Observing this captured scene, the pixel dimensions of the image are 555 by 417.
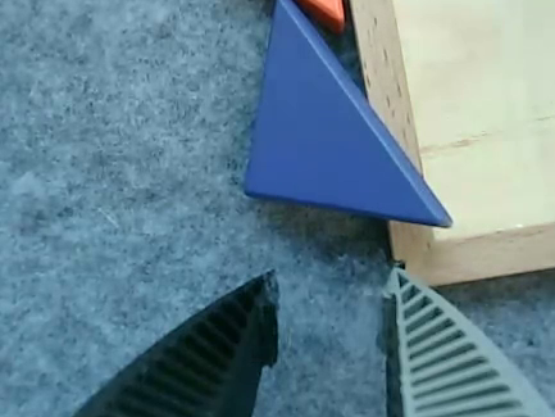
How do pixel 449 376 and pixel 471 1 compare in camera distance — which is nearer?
pixel 449 376

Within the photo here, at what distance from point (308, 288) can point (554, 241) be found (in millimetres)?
54

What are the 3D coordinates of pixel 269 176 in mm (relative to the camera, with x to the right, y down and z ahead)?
(-2, -7, 127)

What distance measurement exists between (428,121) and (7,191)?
0.104m

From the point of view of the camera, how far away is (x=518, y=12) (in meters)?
0.133

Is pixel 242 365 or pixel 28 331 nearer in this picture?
pixel 242 365

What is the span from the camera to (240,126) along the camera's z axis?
0.462 ft

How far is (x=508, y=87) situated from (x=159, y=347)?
9.5 centimetres

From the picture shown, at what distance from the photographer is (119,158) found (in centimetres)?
14.4

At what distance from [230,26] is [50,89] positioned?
0.048 m

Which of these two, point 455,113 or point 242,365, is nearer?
point 242,365

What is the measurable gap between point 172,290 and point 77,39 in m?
0.068

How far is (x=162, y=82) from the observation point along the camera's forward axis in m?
0.144

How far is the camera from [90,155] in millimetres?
145

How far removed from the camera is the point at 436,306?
0.347 feet

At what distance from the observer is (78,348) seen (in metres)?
0.141

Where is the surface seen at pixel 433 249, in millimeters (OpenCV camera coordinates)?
(34, 9, 124)

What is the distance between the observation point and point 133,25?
14.6 cm

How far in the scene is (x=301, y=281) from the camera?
136 millimetres

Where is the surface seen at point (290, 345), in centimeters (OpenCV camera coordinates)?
(0.3, 3.2, 13.4)

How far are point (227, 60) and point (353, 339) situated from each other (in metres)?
0.073
